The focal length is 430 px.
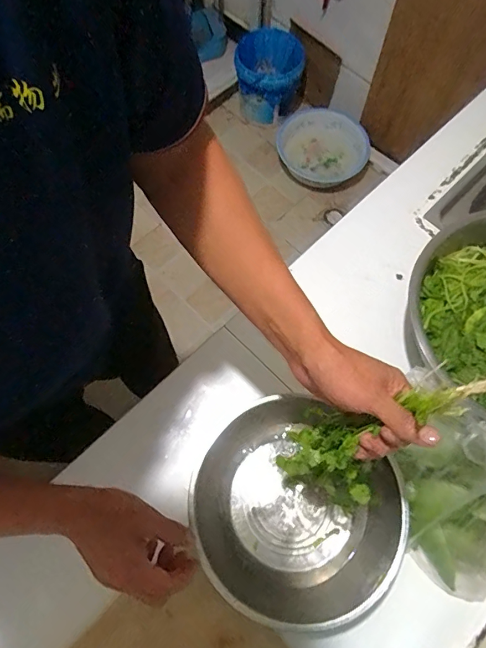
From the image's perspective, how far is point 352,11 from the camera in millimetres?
1414

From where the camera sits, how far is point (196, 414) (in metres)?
0.65

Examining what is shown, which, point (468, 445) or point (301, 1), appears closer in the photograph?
point (468, 445)

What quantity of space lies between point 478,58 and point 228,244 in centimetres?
124.3

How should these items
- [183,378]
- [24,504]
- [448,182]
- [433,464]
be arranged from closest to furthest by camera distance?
[24,504], [433,464], [183,378], [448,182]

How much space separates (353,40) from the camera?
1.48m

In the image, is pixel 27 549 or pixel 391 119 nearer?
pixel 27 549

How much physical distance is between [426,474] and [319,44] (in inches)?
62.25

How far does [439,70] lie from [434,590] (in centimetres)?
140.1

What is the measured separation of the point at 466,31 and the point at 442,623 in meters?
1.41

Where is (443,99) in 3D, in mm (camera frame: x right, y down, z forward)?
(640, -714, 1383)

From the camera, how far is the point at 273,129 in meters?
1.74

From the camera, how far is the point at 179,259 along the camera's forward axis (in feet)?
5.13

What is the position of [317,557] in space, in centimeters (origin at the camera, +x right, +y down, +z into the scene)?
(9.8, 30.7, 57.1)

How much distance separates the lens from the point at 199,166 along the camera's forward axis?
15.35 inches

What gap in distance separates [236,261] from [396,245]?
45.9cm

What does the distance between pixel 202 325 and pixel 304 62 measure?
1.07 m

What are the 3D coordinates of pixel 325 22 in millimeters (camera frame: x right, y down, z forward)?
(287, -1042, 1501)

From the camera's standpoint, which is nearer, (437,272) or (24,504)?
(24,504)

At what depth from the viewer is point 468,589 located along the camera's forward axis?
1.804ft

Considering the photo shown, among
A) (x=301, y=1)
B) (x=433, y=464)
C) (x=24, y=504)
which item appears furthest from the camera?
(x=301, y=1)

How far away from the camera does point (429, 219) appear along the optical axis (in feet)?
2.52

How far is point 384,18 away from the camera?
135.9cm
